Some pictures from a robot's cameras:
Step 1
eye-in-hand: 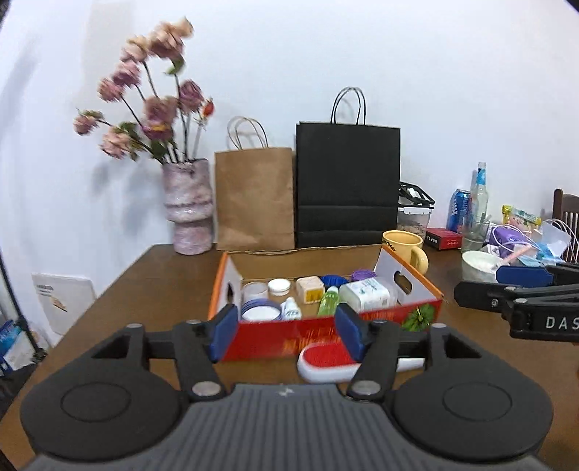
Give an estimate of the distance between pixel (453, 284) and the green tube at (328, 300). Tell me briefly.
Close to 31 cm.
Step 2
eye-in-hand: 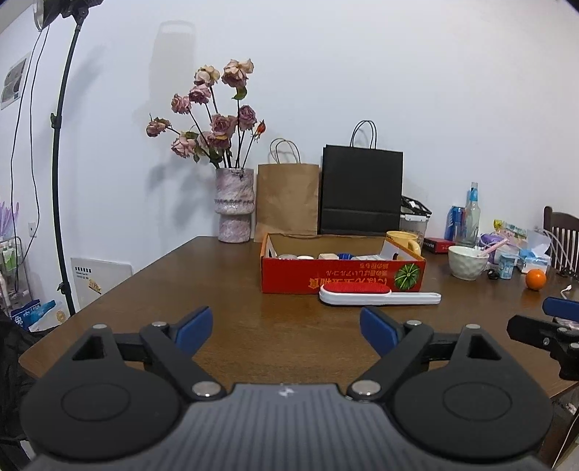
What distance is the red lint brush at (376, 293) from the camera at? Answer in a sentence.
The red lint brush at (376, 293) sits about 45 cm away.
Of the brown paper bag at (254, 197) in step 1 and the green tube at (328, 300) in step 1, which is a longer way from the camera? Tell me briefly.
The brown paper bag.
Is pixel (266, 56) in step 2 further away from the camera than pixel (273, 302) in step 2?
Yes.
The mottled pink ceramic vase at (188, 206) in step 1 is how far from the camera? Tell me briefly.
63 cm, roughly.
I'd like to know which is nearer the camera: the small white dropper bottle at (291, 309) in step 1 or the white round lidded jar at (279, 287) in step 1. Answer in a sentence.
The nearer one is the small white dropper bottle.
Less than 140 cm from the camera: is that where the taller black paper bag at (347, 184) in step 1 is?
Yes.
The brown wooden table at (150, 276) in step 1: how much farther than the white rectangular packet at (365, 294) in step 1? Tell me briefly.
Approximately 15 cm.
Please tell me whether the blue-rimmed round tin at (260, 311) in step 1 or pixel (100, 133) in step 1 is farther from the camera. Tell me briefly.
Looks like pixel (100, 133) in step 1.
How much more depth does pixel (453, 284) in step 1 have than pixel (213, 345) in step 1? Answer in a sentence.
Depth difference is 42 cm.
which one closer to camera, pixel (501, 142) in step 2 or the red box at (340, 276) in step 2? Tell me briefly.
The red box at (340, 276) in step 2, I think.
